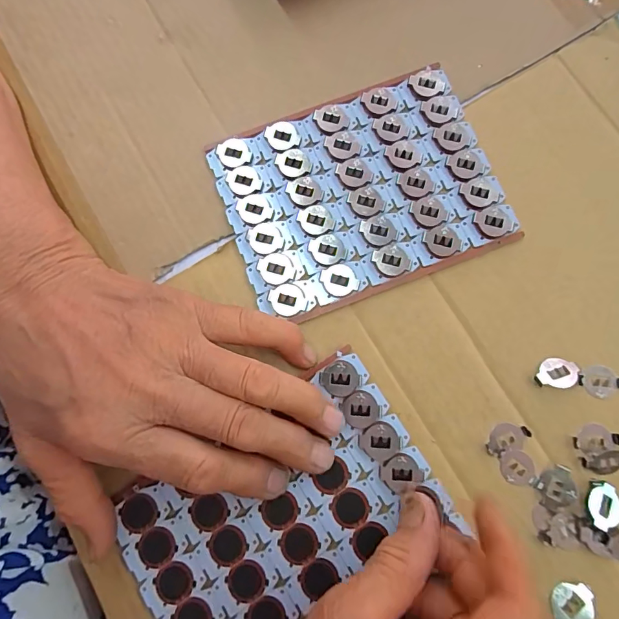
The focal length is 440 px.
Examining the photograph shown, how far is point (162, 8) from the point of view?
0.841 feet

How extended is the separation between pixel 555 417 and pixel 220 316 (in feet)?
0.581

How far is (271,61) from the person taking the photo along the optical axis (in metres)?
0.255

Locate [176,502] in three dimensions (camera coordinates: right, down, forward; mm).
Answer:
(-67, 94, 232)

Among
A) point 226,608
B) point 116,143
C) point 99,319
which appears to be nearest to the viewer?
point 99,319

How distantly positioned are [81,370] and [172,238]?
91mm

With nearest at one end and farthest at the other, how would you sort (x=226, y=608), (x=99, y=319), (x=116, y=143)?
(x=99, y=319), (x=226, y=608), (x=116, y=143)

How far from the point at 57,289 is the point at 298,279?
0.379 feet

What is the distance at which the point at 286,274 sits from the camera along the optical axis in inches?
9.32

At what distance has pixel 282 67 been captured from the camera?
0.256 meters

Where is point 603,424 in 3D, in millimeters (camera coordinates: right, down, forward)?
(149, 57, 231)

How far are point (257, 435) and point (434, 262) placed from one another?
12.8 centimetres

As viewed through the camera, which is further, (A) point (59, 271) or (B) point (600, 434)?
(B) point (600, 434)

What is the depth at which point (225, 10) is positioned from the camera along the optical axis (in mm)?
256

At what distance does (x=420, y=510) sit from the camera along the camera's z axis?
209 millimetres

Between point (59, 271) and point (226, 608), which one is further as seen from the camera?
point (226, 608)

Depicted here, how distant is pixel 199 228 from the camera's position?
24.5 centimetres

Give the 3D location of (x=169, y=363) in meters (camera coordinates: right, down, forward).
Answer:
(-0.059, 0.021, 0.189)

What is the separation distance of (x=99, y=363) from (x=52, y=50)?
211 mm

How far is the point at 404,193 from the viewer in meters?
0.240

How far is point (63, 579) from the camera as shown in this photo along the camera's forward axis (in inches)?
9.59

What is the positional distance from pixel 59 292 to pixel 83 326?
0.021 metres

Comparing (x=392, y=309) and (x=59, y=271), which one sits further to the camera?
(x=392, y=309)
